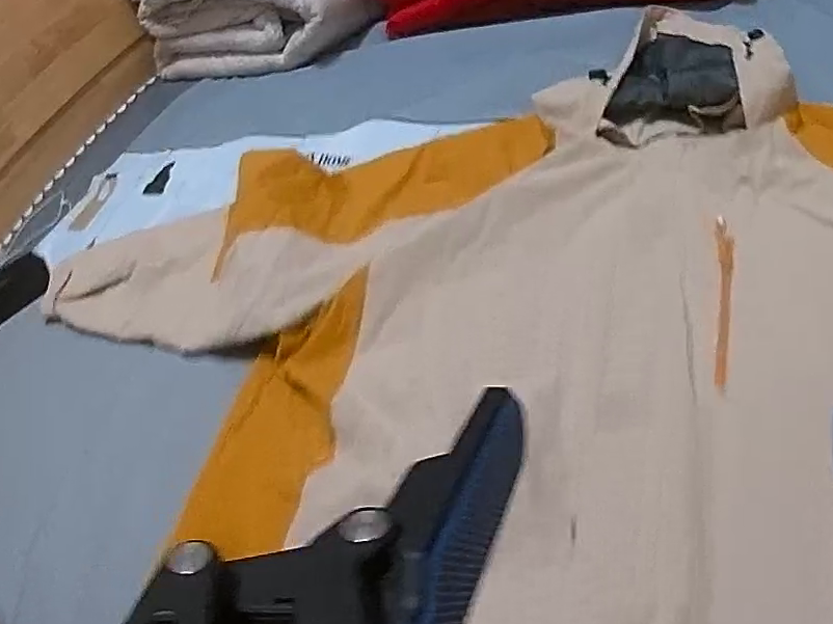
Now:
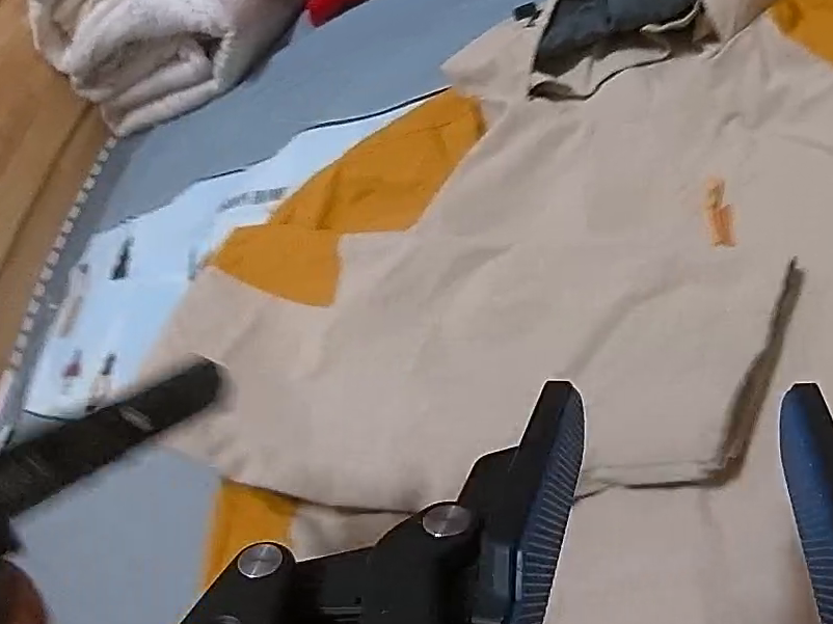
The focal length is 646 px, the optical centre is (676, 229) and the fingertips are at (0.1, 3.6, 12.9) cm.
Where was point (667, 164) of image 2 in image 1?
[691, 202]
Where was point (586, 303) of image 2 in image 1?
[610, 285]
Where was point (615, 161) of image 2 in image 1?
[651, 193]
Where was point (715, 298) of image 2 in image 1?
[712, 298]
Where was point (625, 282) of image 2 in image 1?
[644, 276]
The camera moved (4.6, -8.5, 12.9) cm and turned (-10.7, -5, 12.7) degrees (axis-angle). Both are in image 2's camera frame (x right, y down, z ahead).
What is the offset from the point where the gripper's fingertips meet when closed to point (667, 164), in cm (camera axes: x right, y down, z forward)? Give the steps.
In image 1: (691, 202)
Lens distortion: small
With the camera's turn undone = (691, 202) rotated by (10.7, 5, -12.7) degrees = (728, 70)
Shift in y = 70 - 164 = -94 px
Pixels from centre = 70 - 229 = -159 px
Depth = (focal length · move down - pixels from centre · move ahead) / shift = (646 · (-8.5) - (-159) · 12.9) / (-94) = (-5491 - (-2051.1)) / (-94) = -3439.9 / (-94) = 36.6 cm
Right of the camera = (x - centre x) · depth / focal length = (667 - 676) · 36.6 / 646 = -0.5 cm
Down from the camera = (y - centre y) · depth / focal length = (164 - 229) · 36.6 / 646 = -3.7 cm
Offset = (right, down, depth) - fingertips = (-0.5, -3.7, 36.6) - (0.1, 3.6, 12.9) = (-0.6, -7.3, 23.7) cm
Would the fingertips close on that exact spot? no
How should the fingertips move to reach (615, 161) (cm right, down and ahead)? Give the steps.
In image 1: (651, 193)
Lens distortion: small
With the camera's turn undone = (651, 193) rotated by (10.7, 5, -12.7) degrees = (686, 71)
Shift in y = 71 - 161 = -90 px
Pixels from centre = 71 - 229 = -158 px
Depth = (focal length · move down - pixels from centre · move ahead) / shift = (646 · (-8.5) - (-158) · 12.9) / (-90) = (-5491 - (-2038.2)) / (-90) = -3452.8 / (-90) = 38.4 cm
Right of the camera = (x - centre x) · depth / focal length = (615 - 676) · 38.4 / 646 = -3.6 cm
Down from the camera = (y - centre y) · depth / focal length = (161 - 229) · 38.4 / 646 = -4.0 cm
Offset = (right, down, depth) - fingertips = (-3.6, -4.0, 38.4) - (0.1, 3.6, 12.9) = (-3.7, -7.6, 25.5) cm
Would the fingertips close on that exact spot? no
